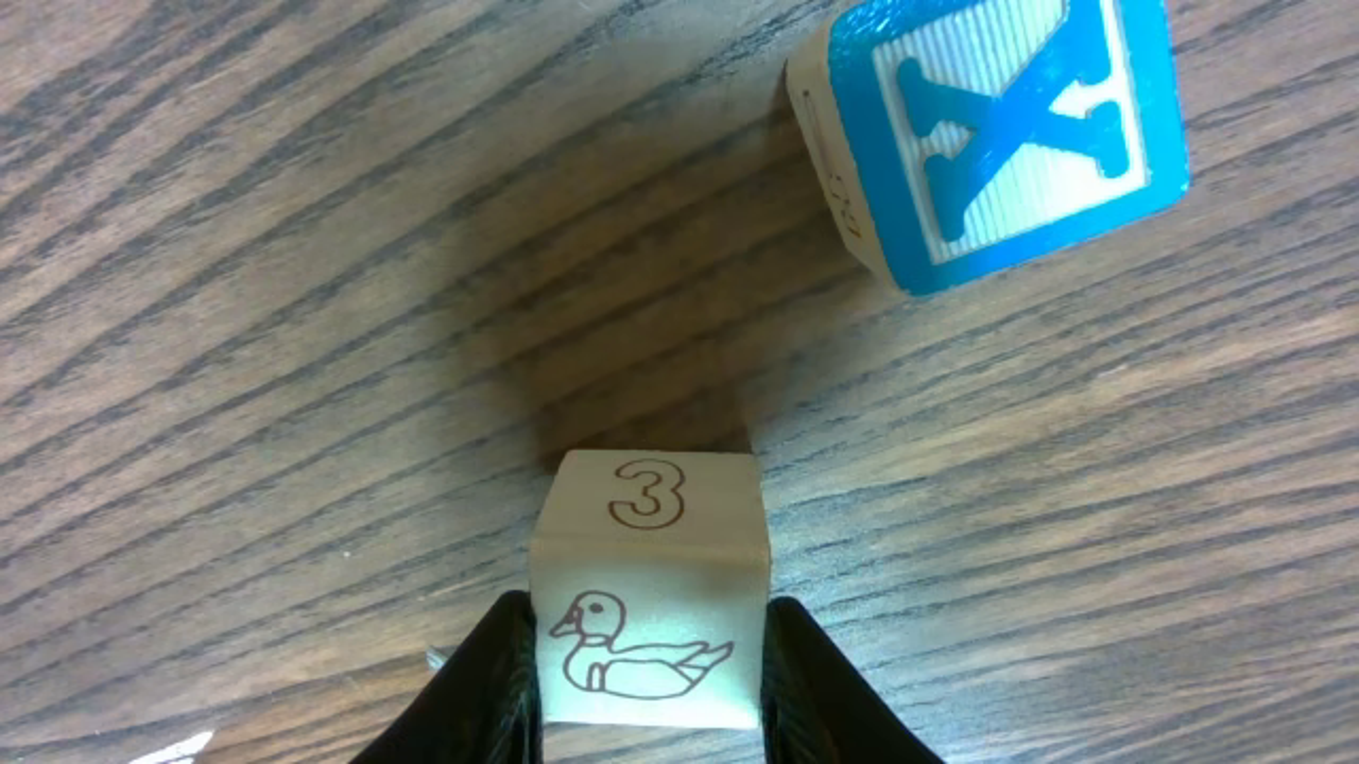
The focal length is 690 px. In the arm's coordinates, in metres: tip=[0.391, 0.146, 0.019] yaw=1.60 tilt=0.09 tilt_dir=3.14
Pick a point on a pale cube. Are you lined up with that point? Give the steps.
Pale cube: at (646, 574)
Spot straight below the gripper: (672, 631)
Offset right in the picture ~ -0.003 m
Offset up in the picture ~ 0.014 m
Picture right, in the arm's axes = (cos(yaw), sin(yaw)) = (cos(1.60), sin(1.60)) = (-0.029, 1.000)
Picture up, in the arm's axes = (-sin(yaw), cos(yaw)) = (-1.000, -0.029)
Move = offset right * picture right + offset up * picture up = -0.003 * (-0.029, 1.000) + 0.014 * (-1.000, -0.029) = (-0.014, -0.003) m
New position = tip + move = (0.391, 0.146) + (-0.014, -0.003) = (0.377, 0.143) m
Distance to move = sqrt((-0.014)**2 + (-0.003)**2) = 0.014 m
Lined up (within 0.02 m)? 0.014 < 0.02, so yes
